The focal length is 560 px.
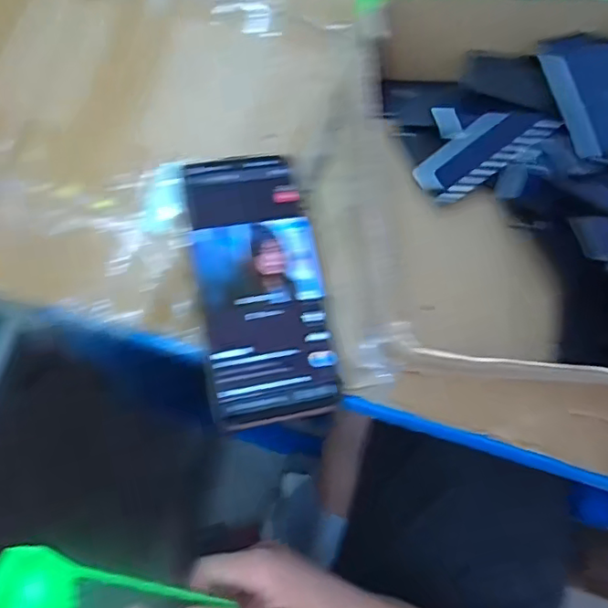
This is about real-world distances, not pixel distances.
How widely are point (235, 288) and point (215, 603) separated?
0.212 meters

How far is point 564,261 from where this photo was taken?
1.186ft

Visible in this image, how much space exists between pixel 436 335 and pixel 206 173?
186 mm

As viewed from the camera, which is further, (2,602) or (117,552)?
(117,552)

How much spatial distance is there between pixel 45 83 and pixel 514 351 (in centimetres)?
36.4

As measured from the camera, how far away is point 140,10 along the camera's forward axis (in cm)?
39.6

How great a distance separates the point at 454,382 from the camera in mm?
354

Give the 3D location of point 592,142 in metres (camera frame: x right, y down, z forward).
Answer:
(0.176, -0.099, 0.357)

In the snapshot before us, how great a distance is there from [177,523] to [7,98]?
845 mm

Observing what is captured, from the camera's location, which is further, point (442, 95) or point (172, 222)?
point (442, 95)

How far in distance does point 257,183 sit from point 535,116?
18.6cm

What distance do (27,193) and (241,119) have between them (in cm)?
15.0

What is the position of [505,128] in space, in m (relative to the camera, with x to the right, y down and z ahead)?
(0.132, -0.117, 0.381)

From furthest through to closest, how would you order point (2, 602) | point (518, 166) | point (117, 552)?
point (117, 552) → point (518, 166) → point (2, 602)

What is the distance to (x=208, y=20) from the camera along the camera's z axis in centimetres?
39.4

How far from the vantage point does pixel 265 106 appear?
387 mm

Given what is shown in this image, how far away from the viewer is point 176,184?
34.6 cm

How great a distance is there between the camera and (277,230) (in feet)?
1.143

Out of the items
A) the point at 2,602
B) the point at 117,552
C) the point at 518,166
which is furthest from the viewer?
the point at 117,552

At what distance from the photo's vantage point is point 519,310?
14.70 inches

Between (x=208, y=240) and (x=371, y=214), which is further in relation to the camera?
(x=371, y=214)

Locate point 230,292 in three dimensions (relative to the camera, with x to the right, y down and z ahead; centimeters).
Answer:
(-4.4, -0.7, 33.4)

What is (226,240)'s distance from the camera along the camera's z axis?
1.114ft
